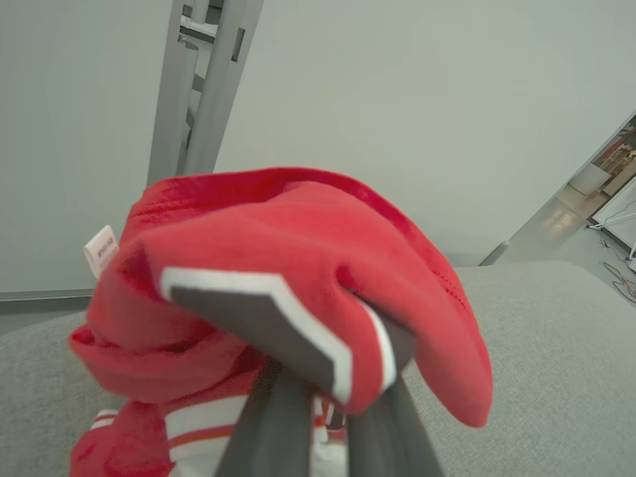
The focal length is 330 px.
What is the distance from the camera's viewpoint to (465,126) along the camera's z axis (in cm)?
58.4

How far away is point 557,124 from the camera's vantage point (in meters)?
0.684

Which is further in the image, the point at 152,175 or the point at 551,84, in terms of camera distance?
the point at 551,84

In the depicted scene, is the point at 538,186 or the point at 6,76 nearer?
the point at 6,76

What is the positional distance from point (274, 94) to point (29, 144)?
11.01 inches

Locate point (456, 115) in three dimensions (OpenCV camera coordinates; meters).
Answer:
(0.239, -0.212, 0.557)

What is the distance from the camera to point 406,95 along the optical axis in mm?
488

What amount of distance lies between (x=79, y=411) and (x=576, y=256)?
3024mm

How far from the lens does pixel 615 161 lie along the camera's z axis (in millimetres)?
3355

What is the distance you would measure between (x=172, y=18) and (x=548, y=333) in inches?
22.59

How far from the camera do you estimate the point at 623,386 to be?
1.286ft

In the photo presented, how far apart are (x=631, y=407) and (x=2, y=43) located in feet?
2.494

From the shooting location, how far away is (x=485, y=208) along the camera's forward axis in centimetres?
81.5

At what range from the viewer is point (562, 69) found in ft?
1.876

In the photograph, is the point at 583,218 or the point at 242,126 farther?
the point at 583,218

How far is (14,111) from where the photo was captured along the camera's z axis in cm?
31.5

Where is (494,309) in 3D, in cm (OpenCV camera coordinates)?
(22.4, 9.1, 40.9)

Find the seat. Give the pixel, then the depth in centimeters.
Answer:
(555, 370), 35.7 centimeters
